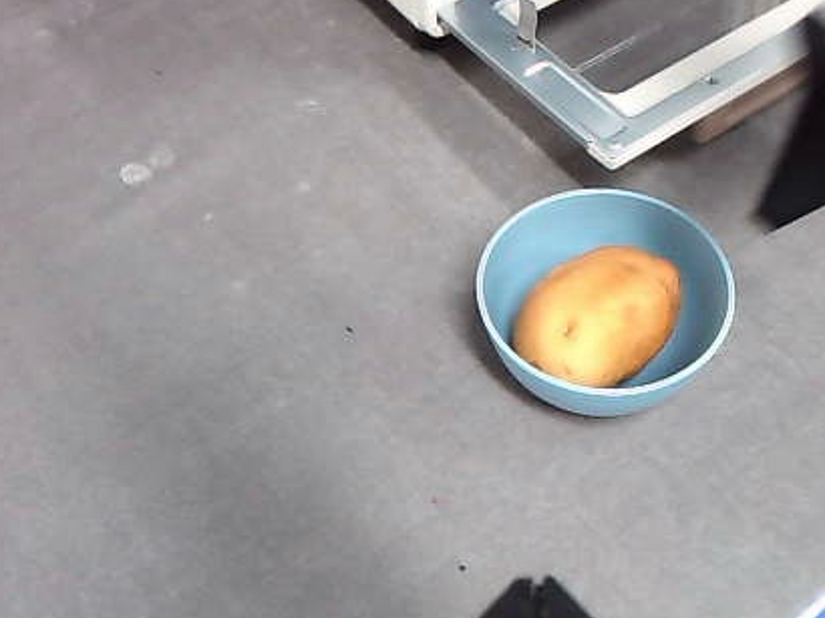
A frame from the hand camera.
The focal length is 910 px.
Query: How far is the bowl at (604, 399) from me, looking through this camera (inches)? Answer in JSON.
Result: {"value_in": 16.3}
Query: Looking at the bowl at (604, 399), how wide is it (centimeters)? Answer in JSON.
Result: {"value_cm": 12.0}
